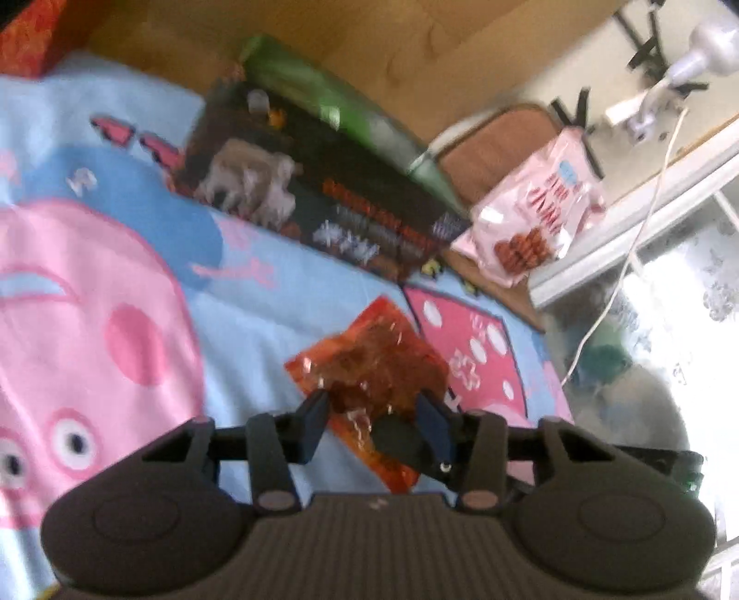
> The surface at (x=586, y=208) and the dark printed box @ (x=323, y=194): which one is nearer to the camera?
the dark printed box @ (x=323, y=194)
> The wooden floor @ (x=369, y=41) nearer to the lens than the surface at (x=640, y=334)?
yes
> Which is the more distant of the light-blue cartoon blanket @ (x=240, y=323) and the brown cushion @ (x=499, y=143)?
the brown cushion
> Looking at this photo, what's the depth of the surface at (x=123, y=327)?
11.3 centimetres
